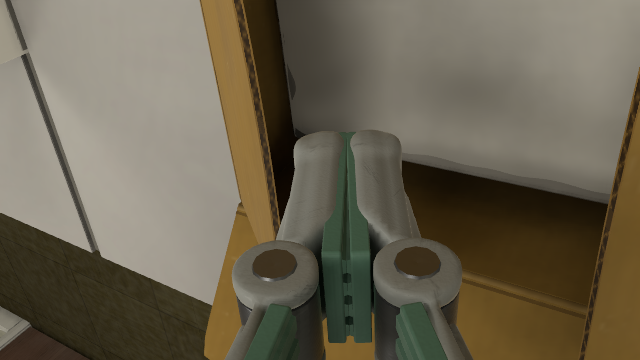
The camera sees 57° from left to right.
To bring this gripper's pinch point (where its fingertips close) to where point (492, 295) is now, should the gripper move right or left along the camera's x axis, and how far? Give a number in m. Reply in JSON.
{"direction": "right", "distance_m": 0.050}

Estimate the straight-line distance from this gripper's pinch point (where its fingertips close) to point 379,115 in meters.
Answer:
0.097

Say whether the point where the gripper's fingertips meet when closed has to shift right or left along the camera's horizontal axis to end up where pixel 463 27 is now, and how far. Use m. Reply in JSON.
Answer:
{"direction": "right", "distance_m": 0.040}

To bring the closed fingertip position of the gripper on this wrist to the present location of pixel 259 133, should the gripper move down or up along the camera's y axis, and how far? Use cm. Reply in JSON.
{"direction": "up", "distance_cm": 1.9}

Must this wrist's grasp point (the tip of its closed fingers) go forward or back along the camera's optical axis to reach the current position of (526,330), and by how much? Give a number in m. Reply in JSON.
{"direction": "forward", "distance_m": 0.051}

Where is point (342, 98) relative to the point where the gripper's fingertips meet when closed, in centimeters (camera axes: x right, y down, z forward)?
(0.2, -3.8, 9.6)

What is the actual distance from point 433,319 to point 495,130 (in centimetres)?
12.7

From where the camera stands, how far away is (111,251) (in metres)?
0.549

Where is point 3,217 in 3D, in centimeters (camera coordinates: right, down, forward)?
(-136.9, 16.2, 256.3)

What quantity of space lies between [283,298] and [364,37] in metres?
0.138

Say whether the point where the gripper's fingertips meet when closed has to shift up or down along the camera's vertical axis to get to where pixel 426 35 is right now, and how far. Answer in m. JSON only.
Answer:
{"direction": "up", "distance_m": 0.055}

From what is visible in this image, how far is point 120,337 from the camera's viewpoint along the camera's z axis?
2.585 metres

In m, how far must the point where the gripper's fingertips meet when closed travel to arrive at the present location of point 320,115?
0.111

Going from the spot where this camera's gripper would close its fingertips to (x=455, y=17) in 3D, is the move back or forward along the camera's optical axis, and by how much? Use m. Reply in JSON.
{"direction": "forward", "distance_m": 0.055}

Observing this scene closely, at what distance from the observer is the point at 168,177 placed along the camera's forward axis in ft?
1.443

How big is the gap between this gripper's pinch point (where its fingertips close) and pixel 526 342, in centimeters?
8.9

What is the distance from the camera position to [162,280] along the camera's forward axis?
0.527m

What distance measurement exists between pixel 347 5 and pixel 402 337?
5.72 inches

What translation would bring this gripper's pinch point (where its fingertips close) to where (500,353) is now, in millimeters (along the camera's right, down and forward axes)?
(51, 49, 53)

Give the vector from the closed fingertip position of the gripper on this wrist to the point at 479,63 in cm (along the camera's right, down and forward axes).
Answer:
(4.6, -4.4, 5.9)
